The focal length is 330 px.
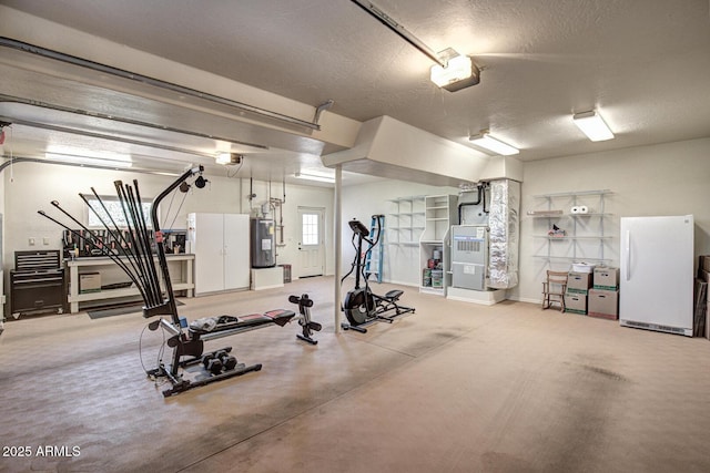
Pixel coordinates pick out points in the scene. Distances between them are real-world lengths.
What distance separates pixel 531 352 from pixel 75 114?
221 inches

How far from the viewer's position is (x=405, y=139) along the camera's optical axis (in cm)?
439

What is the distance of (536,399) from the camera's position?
2834 mm

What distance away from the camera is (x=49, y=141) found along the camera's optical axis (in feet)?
15.5

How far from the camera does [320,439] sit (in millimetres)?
2279

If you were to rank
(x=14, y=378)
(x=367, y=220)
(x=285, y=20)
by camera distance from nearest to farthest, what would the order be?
(x=285, y=20), (x=14, y=378), (x=367, y=220)

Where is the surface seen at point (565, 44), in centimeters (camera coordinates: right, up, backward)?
(153, 139, -241)

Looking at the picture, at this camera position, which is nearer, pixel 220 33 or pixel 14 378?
pixel 220 33

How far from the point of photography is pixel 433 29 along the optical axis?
2205mm

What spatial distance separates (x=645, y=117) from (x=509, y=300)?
3.84 metres

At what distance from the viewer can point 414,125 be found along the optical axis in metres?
4.34

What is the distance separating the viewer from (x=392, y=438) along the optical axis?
2295 mm

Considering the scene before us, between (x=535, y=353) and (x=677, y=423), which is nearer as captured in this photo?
(x=677, y=423)

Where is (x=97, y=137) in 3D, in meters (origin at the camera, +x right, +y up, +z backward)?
(-3.29, 1.26, -4.25)

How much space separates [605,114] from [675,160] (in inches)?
89.0

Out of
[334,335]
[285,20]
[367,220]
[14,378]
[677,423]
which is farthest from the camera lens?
[367,220]

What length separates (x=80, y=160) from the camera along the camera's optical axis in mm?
5832

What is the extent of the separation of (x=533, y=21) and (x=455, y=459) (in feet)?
9.27

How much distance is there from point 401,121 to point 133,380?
4.00 m

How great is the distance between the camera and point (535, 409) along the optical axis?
8.79ft

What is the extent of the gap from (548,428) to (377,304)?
3.23 metres

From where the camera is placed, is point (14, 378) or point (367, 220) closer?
point (14, 378)

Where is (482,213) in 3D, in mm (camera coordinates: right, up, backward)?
(2690, 493, -7047)
